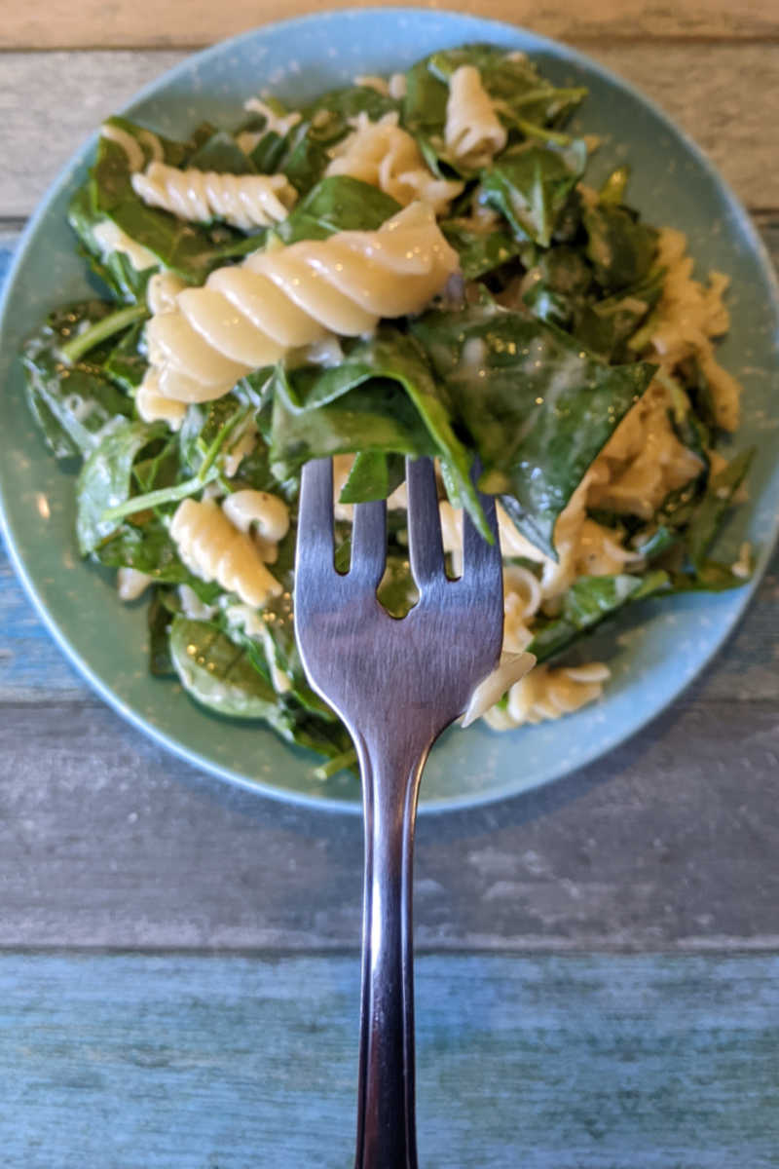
Operator: Between the spot at (x=10, y=421) and the spinach leaf at (x=529, y=404), what's the distance?
A. 7 centimeters B. 5 centimeters C. 3 centimeters D. 10 centimeters
Robot: D. 10 centimeters
Operator: Quick one: depth of the cooked pasta piece at (x=296, y=300)?
A. 8 centimeters B. 71 centimeters C. 16 centimeters D. 34 centimeters
Robot: C. 16 centimeters
Operator: Can you see whether the spot at (x=601, y=23) or the fork tine at (x=424, y=522) is farther from the camera?
A. the spot at (x=601, y=23) B. the fork tine at (x=424, y=522)
Robot: A. the spot at (x=601, y=23)
